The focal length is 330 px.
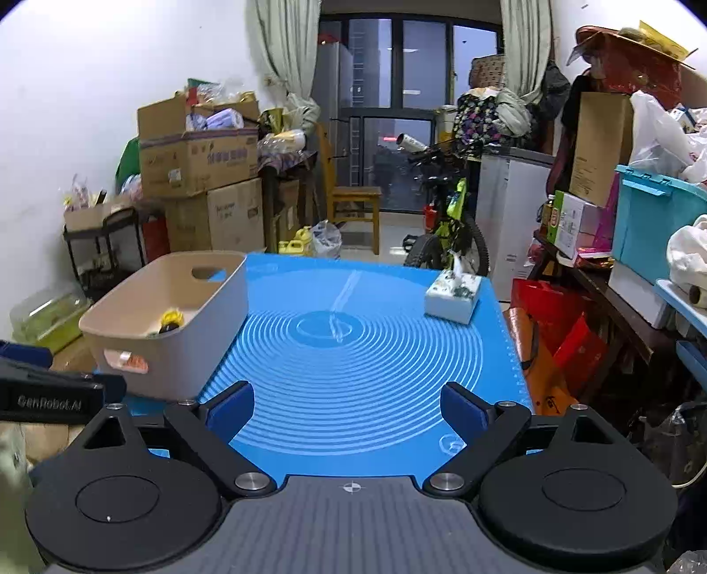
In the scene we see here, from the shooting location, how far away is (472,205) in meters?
1.981

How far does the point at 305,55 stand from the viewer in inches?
65.47

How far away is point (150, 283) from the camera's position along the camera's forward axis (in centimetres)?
52.6

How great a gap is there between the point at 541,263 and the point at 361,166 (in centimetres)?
237.6

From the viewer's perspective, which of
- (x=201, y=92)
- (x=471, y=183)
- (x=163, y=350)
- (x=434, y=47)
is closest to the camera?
(x=163, y=350)

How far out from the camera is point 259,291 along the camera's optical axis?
701 millimetres

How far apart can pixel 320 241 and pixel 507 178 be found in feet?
3.799

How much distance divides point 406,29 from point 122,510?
3772 mm

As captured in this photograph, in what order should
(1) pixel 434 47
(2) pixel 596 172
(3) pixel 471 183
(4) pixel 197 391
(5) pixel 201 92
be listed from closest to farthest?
(4) pixel 197 391, (2) pixel 596 172, (5) pixel 201 92, (3) pixel 471 183, (1) pixel 434 47

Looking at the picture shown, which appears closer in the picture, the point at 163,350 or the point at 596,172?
the point at 163,350

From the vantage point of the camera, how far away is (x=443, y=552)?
3.9 centimetres

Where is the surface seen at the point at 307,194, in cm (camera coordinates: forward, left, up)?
(201.8, 32.1, 73.7)

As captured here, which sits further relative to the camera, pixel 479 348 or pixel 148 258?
pixel 148 258

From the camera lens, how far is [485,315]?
2.056 ft

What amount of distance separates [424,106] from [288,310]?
304.1 centimetres

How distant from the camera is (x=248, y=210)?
50.91 inches

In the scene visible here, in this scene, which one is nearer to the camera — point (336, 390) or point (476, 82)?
point (336, 390)

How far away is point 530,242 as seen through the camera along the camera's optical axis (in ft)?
4.783

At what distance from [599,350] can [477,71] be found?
96.66 inches

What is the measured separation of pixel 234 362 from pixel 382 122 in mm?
3118

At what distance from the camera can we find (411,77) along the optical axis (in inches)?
104.70

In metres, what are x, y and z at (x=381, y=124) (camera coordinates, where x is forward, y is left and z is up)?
(2.905, -0.243, 1.825)

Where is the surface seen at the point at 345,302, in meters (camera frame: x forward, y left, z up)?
(0.665, 0.023, 0.012)
